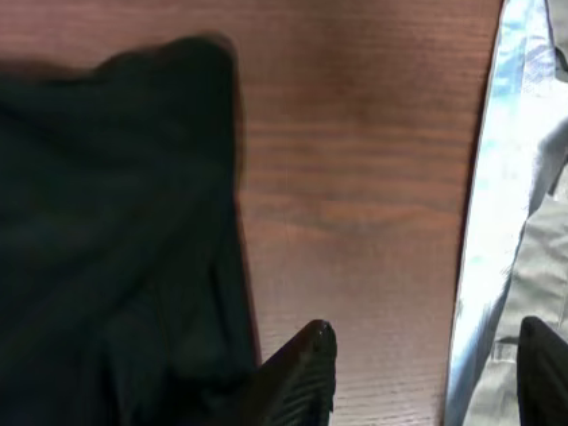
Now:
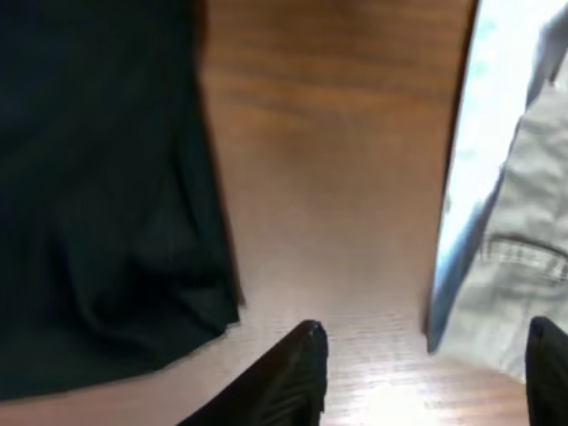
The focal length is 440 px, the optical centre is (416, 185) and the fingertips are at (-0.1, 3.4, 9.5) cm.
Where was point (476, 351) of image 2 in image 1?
out of view
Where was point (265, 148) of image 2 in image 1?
[291, 258]
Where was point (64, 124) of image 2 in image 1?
[122, 246]
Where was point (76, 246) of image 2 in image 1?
[122, 358]
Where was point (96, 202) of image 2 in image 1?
[143, 316]
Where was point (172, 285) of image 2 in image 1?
[202, 392]
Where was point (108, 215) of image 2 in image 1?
[153, 327]
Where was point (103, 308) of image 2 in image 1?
[140, 417]
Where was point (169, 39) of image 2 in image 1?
[213, 169]
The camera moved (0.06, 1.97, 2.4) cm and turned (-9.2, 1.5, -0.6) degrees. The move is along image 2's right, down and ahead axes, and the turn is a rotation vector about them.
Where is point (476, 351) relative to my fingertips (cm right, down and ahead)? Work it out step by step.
Same point in image 1: out of view, so can't triangulate
Estimated depth ≈ 25.3 cm
Right of the camera = (x − centre x) × depth ÷ focal length = (476 − 416) × 25.3 ÷ 440 = 3.5 cm
Down from the camera = (y − centre y) × depth ÷ focal length = (351 − 185) × 25.3 ÷ 440 = 9.5 cm
Offset = (right, down, depth) − fingertips = (3.5, 9.5, 25.3) − (-0.1, 3.4, 9.5) = (3.6, 6.1, 15.8) cm
Would the fingertips close on that exact spot? no
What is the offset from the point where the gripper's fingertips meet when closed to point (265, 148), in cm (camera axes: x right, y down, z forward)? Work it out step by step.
Same point in image 1: (291, 258)
Lens distortion: small
Without the rotation = (291, 258) rotated by (9.2, -1.5, 0.6) degrees = (280, 186)
Disparity in y = 186 − 148 = 38 px
Pixels from centre = 186 − 185 = 1 px
Depth = (focal length × move down − pixels from centre × move ahead) ÷ disparity = (440 × 1.97 − 1 × 2.4) ÷ 38 = (866.8 − 2.4) ÷ 38 = 864.4 ÷ 38 = 22.7 cm
Right of the camera = (x − centre x) × depth ÷ focal length = (265 − 416) × 22.7 ÷ 440 = -7.8 cm
Down from the camera = (y − centre y) × depth ÷ focal length = (148 − 185) × 22.7 ÷ 440 = -1.9 cm
Offset = (right, down, depth) − fingertips = (-7.8, -1.9, 22.7) − (-0.1, 3.4, 9.5) = (-7.7, -5.3, 13.2) cm
Would the fingertips close on that exact spot? no
